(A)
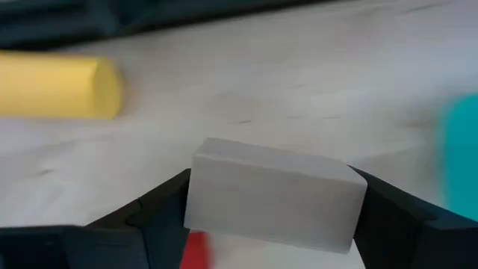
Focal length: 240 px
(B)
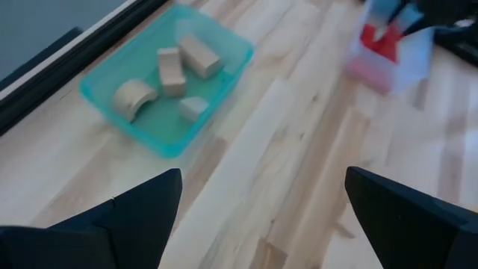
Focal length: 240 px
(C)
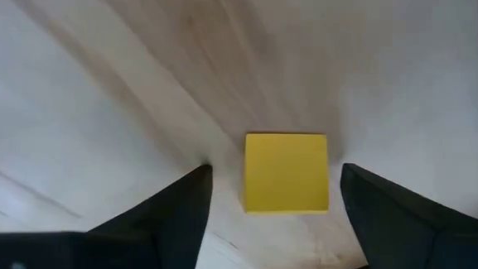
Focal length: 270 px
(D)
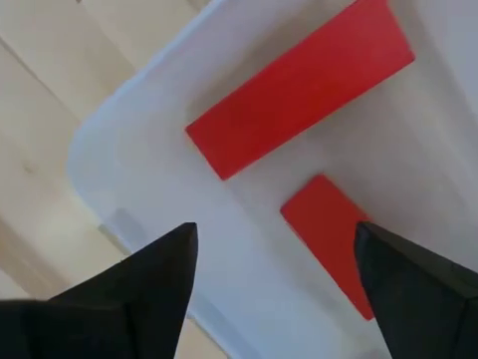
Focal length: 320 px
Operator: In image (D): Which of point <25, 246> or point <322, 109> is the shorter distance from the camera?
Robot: point <322, 109>
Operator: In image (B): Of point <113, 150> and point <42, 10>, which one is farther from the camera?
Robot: point <42, 10>
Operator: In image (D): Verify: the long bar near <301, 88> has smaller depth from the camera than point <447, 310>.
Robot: No.
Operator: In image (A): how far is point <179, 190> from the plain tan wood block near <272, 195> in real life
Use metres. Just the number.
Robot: 0.032
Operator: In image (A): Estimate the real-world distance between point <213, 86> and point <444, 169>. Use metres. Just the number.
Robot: 0.161
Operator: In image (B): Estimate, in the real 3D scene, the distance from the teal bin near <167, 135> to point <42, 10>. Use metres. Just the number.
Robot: 1.576
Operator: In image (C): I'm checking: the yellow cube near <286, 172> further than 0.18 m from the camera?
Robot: No.
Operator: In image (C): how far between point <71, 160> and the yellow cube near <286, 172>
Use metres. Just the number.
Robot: 0.080
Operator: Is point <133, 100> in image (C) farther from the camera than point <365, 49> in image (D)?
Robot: No.
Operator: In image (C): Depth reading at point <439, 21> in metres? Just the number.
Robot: 0.078
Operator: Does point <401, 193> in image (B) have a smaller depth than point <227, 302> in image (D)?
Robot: Yes.
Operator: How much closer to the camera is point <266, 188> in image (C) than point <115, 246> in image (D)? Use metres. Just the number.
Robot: 0.101
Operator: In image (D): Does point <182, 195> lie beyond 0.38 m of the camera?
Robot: No.
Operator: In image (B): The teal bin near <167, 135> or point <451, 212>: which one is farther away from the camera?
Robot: teal bin near <167, 135>
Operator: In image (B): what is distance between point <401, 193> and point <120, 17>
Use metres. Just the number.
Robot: 0.416
